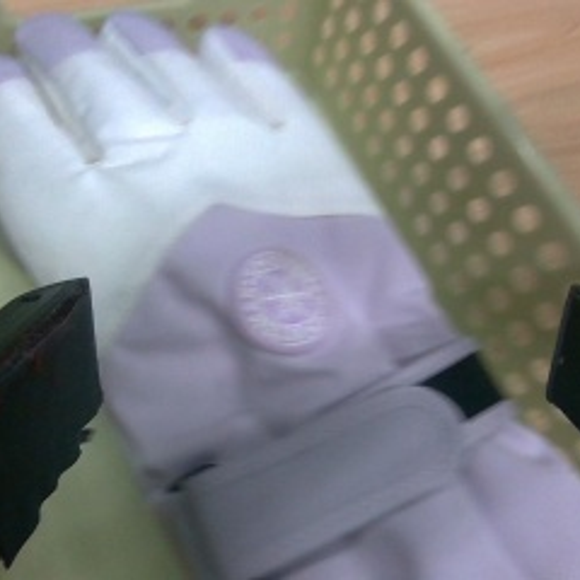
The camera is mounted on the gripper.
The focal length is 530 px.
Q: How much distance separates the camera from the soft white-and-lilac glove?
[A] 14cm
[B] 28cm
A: A
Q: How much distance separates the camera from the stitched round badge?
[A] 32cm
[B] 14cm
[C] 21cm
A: B
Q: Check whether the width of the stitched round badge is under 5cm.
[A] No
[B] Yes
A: B
